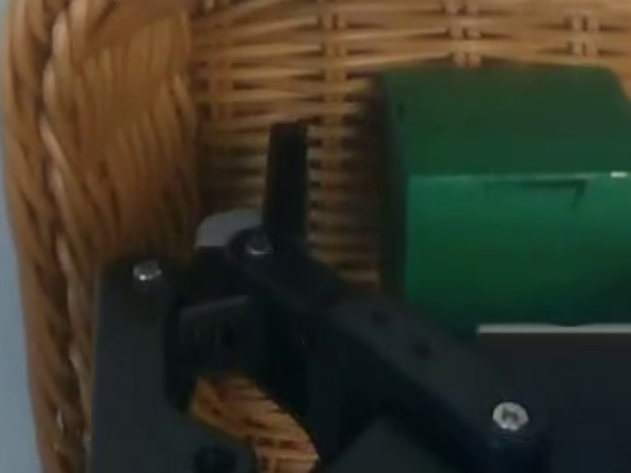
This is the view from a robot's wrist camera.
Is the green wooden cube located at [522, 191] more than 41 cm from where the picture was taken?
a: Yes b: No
b
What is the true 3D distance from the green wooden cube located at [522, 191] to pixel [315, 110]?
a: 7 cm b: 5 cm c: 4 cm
a
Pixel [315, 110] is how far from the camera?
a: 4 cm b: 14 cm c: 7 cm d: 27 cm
d
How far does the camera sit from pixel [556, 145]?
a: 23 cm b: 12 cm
a
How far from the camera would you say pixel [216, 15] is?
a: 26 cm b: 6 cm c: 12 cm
a
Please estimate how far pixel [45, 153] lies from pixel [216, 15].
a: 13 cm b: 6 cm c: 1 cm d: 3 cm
b
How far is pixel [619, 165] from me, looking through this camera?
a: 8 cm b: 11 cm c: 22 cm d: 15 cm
c
